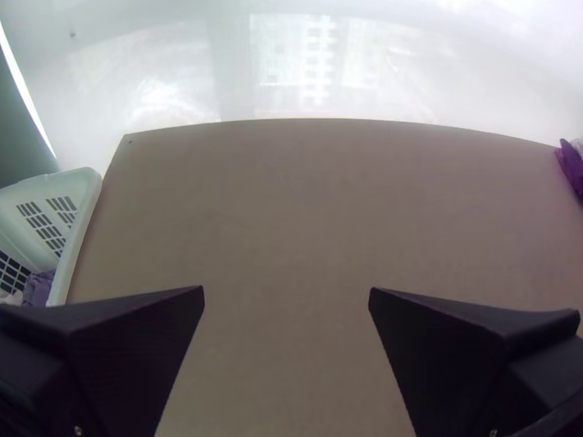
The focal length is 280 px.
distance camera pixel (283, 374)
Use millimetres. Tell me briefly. Pixel (283, 374) lies at roughly 230 millimetres from the camera.
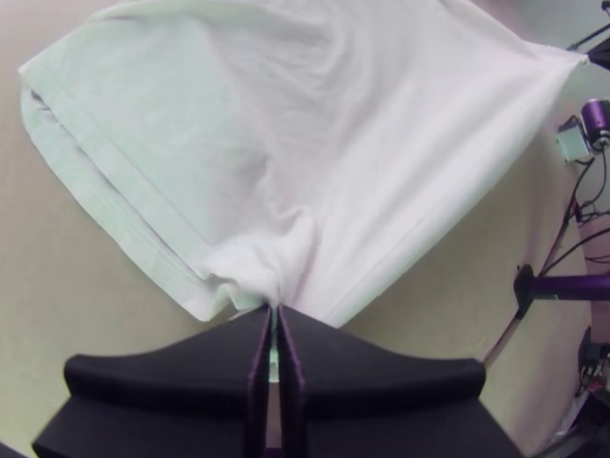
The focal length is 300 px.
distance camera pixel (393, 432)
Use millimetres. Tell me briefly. Pixel (393, 432) lies at roughly 38 millimetres from the camera.
